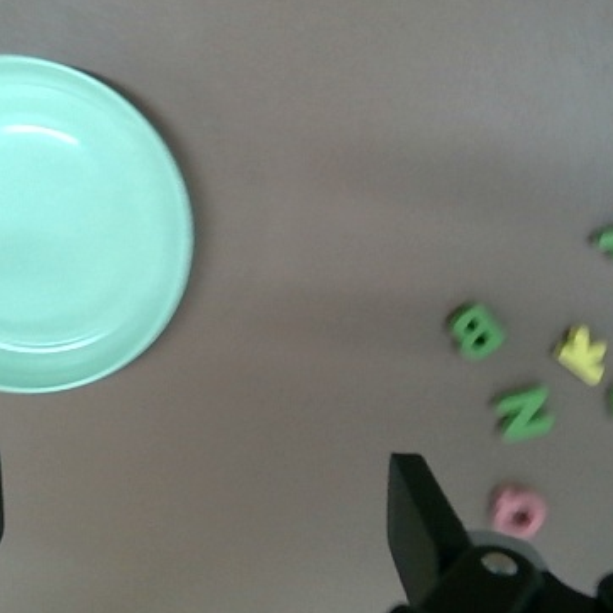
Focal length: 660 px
Is the gripper's aim off the green plate at 17,220 by no more than 2 in? Answer yes or no.
Answer: no
How far must I push the gripper forward so the fingertips line up with the green plate at 17,220 (inches)? Leave out the unit.
Answer: 9.4
